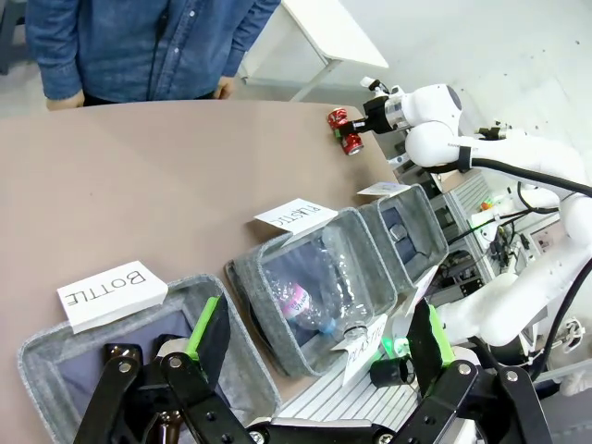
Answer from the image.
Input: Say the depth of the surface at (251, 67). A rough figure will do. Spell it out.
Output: Two thousand two hundred forty-one millimetres.
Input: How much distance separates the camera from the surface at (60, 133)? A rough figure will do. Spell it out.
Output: Four hundred forty-two millimetres.
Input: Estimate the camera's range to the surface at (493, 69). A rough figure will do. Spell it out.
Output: Two thousand four hundred forty-three millimetres.
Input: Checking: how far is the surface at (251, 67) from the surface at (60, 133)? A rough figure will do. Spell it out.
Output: Two thousand sixty millimetres.
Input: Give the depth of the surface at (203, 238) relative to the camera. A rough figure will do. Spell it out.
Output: Five hundred forty-nine millimetres.
